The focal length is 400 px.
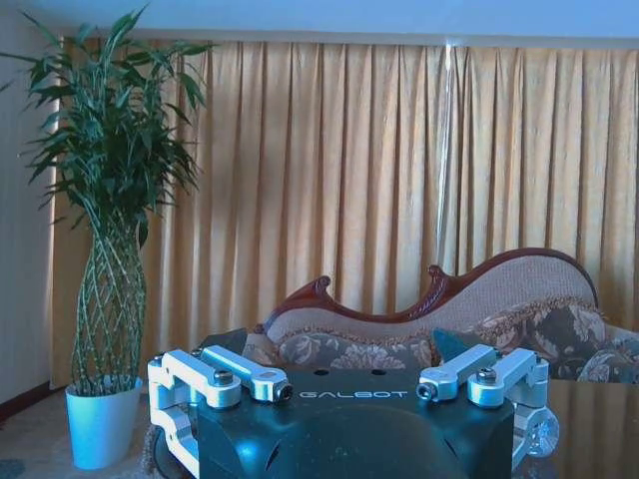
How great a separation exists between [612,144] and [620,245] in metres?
0.653

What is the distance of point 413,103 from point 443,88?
0.687 feet

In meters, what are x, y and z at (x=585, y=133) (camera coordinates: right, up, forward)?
(1.687, 0.713, 2.481)

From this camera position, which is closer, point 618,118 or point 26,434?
point 26,434

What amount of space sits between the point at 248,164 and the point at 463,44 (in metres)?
1.563

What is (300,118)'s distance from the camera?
252.2cm

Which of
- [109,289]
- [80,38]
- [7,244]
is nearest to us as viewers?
[80,38]

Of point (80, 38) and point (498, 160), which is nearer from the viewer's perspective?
point (80, 38)

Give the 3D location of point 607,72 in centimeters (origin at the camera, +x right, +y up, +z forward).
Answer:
(182.1, 109.8, 247.5)

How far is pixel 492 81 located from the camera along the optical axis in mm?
2503

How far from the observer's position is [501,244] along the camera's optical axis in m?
2.509

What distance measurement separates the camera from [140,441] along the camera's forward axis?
6.371ft

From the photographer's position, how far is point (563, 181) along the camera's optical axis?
248.4 cm

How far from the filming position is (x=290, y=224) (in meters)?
2.543

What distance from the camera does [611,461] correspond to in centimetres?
49.6

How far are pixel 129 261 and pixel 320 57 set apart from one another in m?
1.706

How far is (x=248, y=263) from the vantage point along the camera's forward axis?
2.558 meters

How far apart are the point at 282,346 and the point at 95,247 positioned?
988 millimetres

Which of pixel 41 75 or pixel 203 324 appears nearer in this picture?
pixel 41 75

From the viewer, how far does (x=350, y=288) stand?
8.206ft

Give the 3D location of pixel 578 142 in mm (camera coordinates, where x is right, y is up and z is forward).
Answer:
(1637, 653, 2474)

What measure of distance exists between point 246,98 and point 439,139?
126.7cm

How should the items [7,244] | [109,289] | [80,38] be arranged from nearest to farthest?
[80,38] < [109,289] < [7,244]
